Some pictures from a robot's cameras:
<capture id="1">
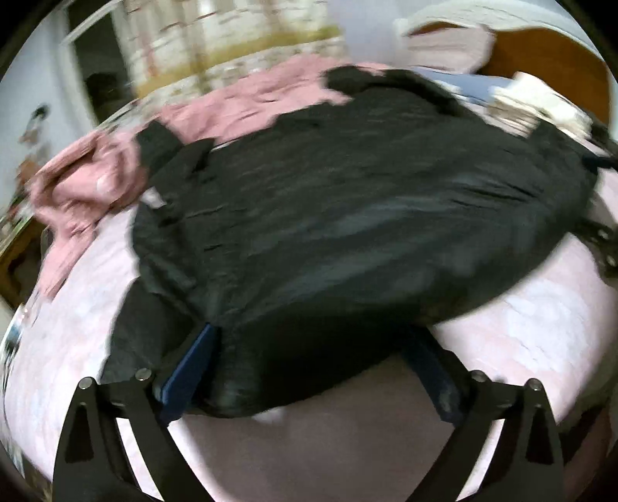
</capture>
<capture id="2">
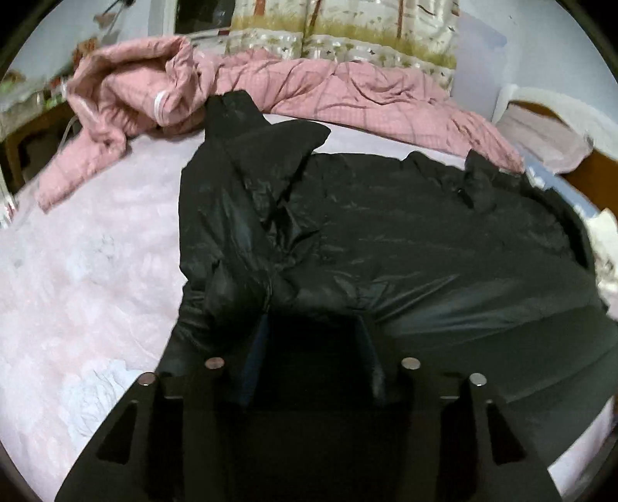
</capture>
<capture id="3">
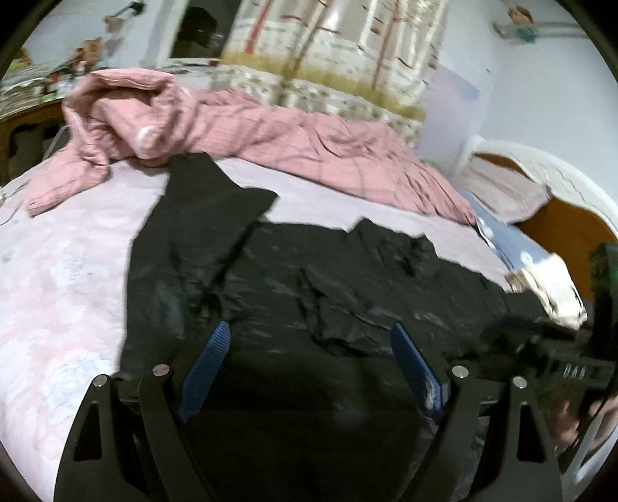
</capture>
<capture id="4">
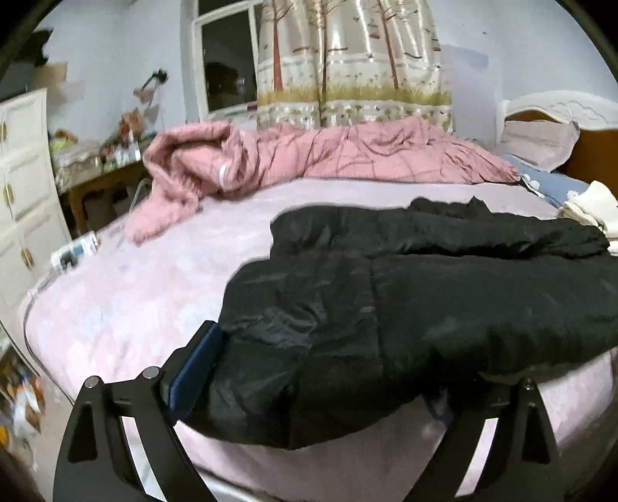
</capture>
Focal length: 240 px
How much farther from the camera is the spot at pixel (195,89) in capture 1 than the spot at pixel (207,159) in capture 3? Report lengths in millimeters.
432 mm
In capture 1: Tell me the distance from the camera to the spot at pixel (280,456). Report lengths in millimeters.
84 mm
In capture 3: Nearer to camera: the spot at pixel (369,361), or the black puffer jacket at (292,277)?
the spot at pixel (369,361)
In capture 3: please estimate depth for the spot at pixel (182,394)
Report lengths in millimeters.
60 mm
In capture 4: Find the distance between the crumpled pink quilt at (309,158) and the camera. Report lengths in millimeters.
764 mm
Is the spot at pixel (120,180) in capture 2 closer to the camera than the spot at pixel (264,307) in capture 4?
no
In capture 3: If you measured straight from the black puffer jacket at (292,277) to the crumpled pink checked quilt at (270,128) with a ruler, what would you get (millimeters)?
550 mm
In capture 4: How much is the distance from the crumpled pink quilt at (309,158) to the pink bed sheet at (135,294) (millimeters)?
677 mm
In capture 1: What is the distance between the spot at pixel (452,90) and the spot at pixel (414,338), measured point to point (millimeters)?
884 mm
